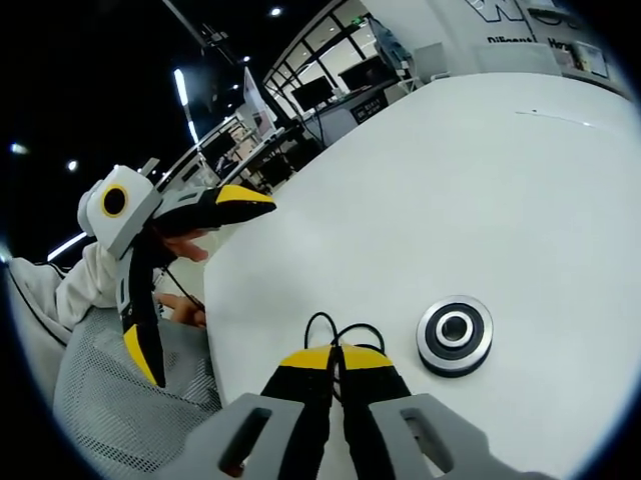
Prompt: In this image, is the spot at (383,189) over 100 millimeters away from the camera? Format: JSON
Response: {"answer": true}

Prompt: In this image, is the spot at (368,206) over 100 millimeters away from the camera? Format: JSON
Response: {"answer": true}

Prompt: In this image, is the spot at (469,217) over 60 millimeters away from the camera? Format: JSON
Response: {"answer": true}

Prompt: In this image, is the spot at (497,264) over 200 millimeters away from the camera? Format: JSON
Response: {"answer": false}

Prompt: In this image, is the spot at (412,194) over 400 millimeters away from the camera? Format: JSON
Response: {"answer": false}

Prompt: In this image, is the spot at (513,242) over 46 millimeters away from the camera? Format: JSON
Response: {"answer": true}

